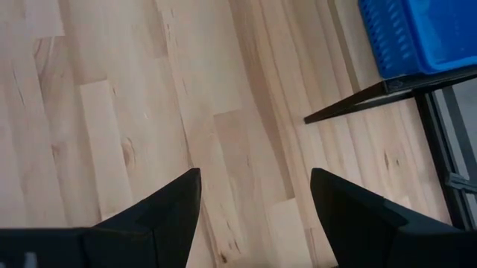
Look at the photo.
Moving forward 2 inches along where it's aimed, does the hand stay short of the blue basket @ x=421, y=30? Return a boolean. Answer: True
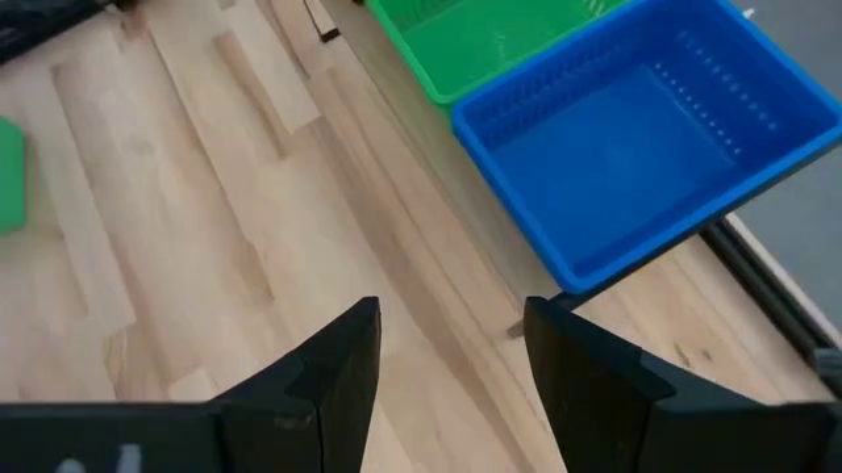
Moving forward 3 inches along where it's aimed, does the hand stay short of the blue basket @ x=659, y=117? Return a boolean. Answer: True
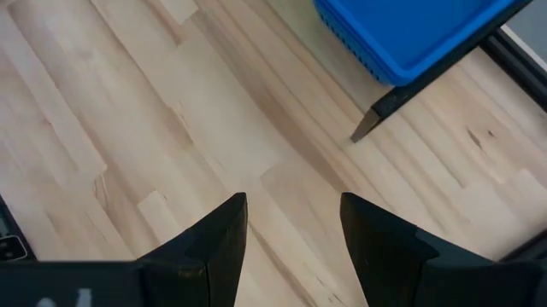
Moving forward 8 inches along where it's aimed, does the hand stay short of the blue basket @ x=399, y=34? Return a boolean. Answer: False
